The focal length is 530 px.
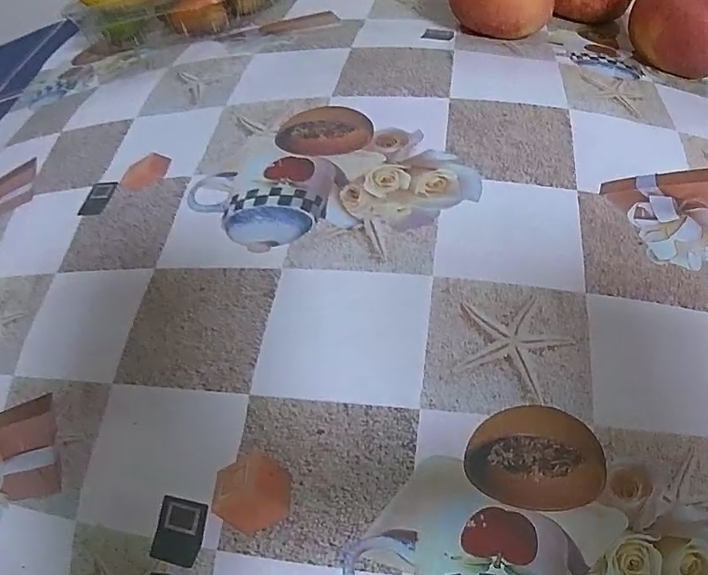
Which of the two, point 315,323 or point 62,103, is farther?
point 62,103

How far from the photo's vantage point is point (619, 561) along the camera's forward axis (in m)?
0.150

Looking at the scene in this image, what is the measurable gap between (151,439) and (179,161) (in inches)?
6.48

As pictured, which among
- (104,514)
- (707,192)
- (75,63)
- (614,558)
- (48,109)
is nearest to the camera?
(614,558)

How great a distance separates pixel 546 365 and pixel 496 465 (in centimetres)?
4.6

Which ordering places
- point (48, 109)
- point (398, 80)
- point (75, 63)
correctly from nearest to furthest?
point (398, 80)
point (48, 109)
point (75, 63)

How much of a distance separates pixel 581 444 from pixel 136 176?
0.889ft

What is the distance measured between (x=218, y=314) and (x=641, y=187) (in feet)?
0.705

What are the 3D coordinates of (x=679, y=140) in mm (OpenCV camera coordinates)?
(181, -97, 259)

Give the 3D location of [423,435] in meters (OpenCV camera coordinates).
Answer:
(0.025, 0.053, 0.186)

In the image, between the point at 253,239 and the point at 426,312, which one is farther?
the point at 253,239

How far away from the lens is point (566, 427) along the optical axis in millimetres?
181

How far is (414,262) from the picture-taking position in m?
0.231

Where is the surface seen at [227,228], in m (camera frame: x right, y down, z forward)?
(-0.062, -0.031, 0.257)

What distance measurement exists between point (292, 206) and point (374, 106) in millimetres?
84

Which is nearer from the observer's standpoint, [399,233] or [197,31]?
[399,233]

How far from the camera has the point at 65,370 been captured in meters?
0.223

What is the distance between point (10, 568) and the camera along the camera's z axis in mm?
170

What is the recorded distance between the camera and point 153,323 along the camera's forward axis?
23.0 cm

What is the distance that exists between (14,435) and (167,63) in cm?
28.7

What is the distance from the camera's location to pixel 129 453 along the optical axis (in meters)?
0.195

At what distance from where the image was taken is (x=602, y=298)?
8.35 inches

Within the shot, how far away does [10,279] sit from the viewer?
0.265 metres
